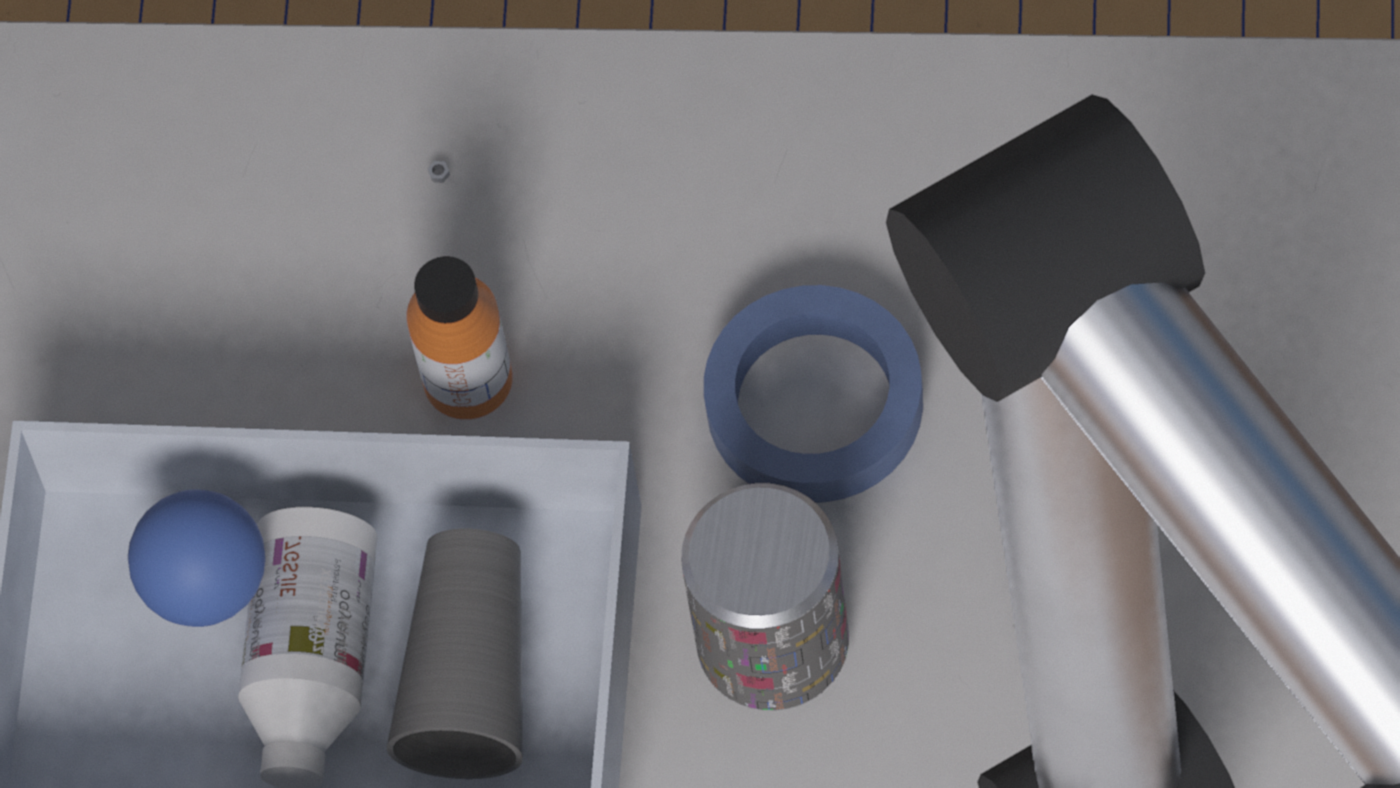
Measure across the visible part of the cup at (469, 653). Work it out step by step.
Real size ≈ 5.5 cm
Opposite edges: (405, 653), (521, 653)
Size in the image = 521 - 405 = 116 px
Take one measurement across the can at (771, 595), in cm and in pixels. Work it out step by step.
Real size ≈ 7.3 cm
Opposite edges: (689, 607), (842, 586)
Size in the image = sqrt((842 - 689)^2 + (607 - 586)^2) = 154 px
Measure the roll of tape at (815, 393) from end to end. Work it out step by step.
Real size ≈ 10.7 cm
Opposite edges: (706, 412), (921, 376)
Size in the image = sqrt((921 - 706)^2 + (412 - 376)^2) = 218 px
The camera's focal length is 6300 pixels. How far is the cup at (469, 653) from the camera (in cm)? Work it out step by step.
Distance = focal length * real size / size in the image = 6300 * 5.5 / 116 = 298.7 cm
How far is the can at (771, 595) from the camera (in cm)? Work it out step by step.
Distance = focal length * real size / size in the image = 6300 * 7.3 / 154 = 298.6 cm
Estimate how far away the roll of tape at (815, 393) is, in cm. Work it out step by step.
Distance = focal length * real size / size in the image = 6300 * 10.7 / 218 = 309.2 cm
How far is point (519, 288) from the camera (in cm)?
314.4
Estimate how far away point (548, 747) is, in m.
3.034
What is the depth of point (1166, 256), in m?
2.364
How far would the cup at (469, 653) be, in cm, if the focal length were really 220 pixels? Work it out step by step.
Distance = focal length * real size / size in the image = 220 * 5.5 / 116 = 10.4 cm
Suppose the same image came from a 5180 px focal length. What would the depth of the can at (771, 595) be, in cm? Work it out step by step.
Distance = focal length * real size / size in the image = 5180 * 7.3 / 154 = 245.5 cm
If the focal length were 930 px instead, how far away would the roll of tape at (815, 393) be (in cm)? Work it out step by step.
Distance = focal length * real size / size in the image = 930 * 10.7 / 218 = 45.6 cm
